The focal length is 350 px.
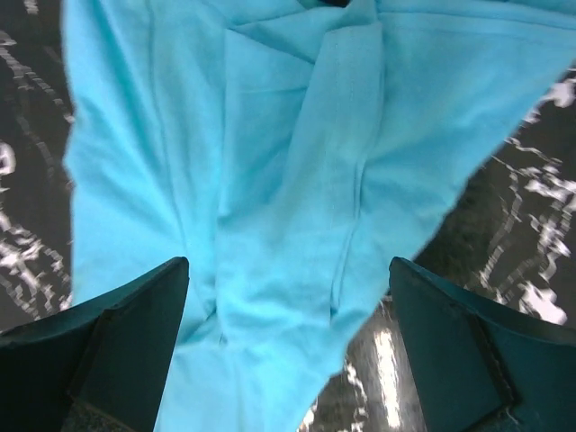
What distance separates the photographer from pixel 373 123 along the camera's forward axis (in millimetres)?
167

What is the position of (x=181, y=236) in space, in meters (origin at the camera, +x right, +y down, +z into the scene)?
(-0.066, 0.010, 0.212)

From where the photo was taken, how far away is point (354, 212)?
0.19 m

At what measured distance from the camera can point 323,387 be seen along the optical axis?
26.8 centimetres

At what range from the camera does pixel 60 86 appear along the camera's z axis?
0.19 m

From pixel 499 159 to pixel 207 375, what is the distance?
24.0cm

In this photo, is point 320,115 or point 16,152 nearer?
point 320,115

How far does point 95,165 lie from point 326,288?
0.15 metres

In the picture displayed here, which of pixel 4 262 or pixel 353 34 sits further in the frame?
pixel 4 262

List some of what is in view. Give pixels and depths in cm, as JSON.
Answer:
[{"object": "creased cloth", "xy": [288, 135], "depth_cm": 18.2}]

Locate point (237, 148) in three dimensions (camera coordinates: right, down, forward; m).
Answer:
(-0.028, -0.037, 0.184)

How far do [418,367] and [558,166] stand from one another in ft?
0.44

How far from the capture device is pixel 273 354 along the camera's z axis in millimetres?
242

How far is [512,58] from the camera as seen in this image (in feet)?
0.50

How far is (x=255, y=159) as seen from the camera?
18.5 centimetres

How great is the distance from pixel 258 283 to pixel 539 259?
0.536 ft

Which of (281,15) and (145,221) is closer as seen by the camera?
(281,15)

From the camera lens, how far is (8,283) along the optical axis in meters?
0.26
